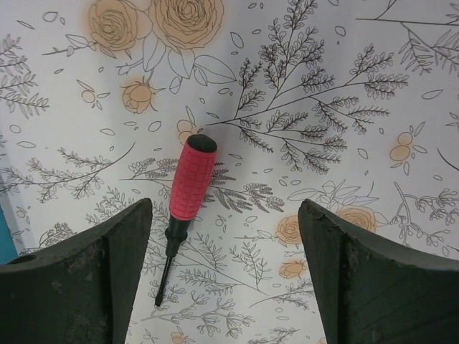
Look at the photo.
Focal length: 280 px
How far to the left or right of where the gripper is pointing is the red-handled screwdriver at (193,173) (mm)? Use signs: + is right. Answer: -18
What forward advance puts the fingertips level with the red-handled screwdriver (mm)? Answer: 23
